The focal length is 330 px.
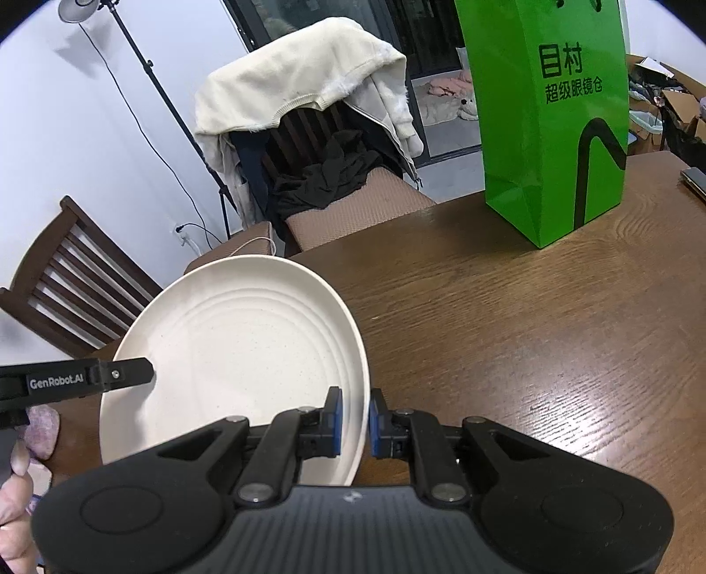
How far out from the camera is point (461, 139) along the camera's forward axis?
186.5 centimetres

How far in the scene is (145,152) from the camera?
1.130m

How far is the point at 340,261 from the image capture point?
393mm

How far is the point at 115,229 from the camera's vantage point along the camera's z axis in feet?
2.953

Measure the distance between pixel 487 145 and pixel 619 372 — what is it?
0.262 metres

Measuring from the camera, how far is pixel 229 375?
0.611 ft

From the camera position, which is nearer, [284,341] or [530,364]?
[284,341]

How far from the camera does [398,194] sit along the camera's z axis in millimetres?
863

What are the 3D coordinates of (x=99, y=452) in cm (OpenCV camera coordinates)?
(-37.5, 19.7, 34.5)

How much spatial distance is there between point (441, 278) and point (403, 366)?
4.09 inches

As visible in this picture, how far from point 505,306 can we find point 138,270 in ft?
3.431

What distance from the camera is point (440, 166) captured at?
1.748 metres

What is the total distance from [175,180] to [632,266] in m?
1.738

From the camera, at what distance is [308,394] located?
0.167 metres

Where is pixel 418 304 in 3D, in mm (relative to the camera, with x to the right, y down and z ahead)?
(64, -14, 321)

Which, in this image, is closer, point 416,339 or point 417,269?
point 416,339

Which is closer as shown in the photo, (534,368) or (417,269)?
(534,368)

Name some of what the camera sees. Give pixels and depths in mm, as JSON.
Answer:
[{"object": "plate", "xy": [238, 353], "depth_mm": 189}]
